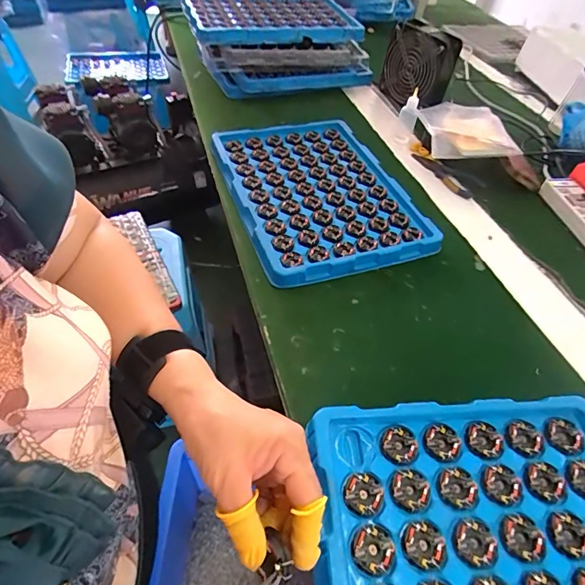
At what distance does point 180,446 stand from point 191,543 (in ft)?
0.543

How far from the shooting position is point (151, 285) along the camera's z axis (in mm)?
341

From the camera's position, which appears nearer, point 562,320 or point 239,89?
point 562,320

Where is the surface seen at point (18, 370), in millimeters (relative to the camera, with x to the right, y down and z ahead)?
(-125, 35, 181)

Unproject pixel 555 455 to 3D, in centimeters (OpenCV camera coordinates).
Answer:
(23.4, 14.5, 35.4)

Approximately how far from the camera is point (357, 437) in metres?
0.360

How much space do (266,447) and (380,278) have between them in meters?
0.368

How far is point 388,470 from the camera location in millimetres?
338

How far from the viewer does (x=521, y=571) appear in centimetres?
29.6

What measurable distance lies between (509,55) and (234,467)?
145.5 centimetres

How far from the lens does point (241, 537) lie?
0.237 meters

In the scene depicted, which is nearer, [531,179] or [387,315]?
[387,315]

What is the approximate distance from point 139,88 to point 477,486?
1446 millimetres

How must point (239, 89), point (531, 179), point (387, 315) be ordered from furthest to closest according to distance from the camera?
1. point (239, 89)
2. point (531, 179)
3. point (387, 315)

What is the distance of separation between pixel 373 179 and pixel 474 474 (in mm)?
500

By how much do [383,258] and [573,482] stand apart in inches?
13.07

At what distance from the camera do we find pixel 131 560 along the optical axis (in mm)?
305

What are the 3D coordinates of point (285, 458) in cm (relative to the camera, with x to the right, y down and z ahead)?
(-0.4, 10.4, 24.9)

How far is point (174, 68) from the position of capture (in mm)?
1475

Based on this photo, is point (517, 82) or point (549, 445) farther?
point (517, 82)

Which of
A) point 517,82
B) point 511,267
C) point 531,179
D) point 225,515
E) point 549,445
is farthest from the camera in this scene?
point 517,82

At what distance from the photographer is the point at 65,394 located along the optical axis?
19.6cm

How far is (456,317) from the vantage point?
53.1 centimetres
